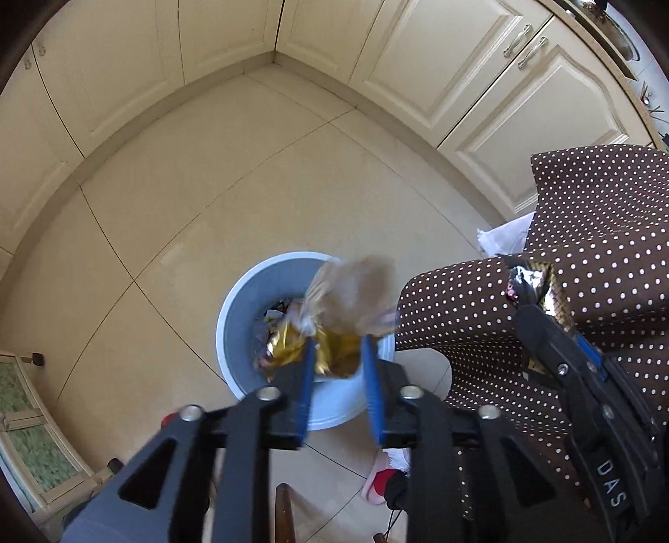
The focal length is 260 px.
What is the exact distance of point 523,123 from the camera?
0.49 meters

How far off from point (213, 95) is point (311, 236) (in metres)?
0.72

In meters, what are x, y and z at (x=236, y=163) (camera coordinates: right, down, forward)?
(-0.296, -0.340, 0.666)

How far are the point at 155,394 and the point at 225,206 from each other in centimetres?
51.6

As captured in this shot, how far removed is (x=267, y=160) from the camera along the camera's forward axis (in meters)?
0.70

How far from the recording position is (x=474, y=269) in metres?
0.24

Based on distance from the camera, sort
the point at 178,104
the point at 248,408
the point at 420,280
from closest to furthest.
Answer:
1. the point at 248,408
2. the point at 420,280
3. the point at 178,104

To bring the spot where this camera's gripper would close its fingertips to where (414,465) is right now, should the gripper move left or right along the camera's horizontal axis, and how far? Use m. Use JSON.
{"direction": "right", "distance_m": 0.020}

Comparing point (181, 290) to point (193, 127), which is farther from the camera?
point (193, 127)

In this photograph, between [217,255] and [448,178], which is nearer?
[217,255]

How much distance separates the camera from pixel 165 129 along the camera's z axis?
634 millimetres

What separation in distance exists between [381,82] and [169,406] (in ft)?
3.76

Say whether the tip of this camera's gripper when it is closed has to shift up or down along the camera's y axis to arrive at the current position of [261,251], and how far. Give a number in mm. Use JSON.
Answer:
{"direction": "up", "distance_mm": 104}

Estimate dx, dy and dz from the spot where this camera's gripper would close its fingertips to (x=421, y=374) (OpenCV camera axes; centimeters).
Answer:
(22.9, 22.3, 51.0)

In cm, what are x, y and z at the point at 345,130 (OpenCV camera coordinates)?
(3.1, -53.0, 80.9)

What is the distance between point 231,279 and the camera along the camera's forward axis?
1.906 feet

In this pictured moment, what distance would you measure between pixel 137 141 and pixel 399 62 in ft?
3.02

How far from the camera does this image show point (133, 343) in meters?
0.47

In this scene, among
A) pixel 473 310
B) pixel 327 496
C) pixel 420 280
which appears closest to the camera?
pixel 473 310

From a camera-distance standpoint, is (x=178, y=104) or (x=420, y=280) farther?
(x=178, y=104)

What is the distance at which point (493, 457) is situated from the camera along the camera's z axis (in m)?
0.05

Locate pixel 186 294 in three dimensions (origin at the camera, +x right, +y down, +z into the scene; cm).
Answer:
(-36.0, 3.6, 54.1)

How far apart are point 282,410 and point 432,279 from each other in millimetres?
267

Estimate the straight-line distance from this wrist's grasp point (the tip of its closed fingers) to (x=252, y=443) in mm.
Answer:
80

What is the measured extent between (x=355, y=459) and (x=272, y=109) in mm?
1125

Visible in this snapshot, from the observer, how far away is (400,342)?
36.3 cm

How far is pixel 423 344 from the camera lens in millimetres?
320
